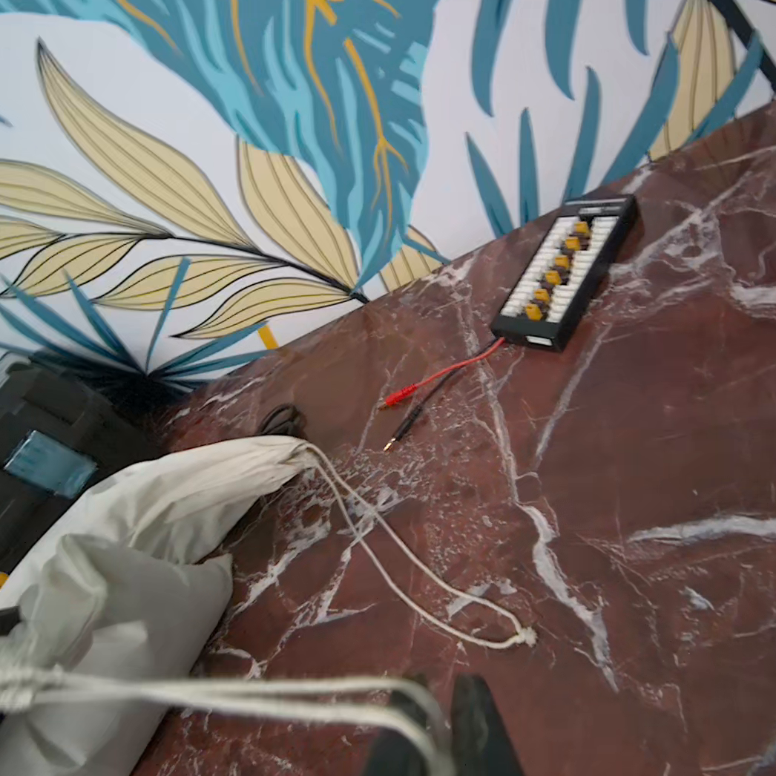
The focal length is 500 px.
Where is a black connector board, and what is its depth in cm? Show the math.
Position in the image: (556, 288)
Endpoints: (522, 344), (610, 197)
Span in the image = sqrt((610 - 522)^2 + (344 - 197)^2) = 171 px
Real span: about 14.8 cm
Distance from the camera = focal length * real span / span in the image = 500 * 14.8 / 171 = 43.3 cm
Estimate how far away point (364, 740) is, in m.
0.315
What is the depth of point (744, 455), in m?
0.282
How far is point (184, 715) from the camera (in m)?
0.408
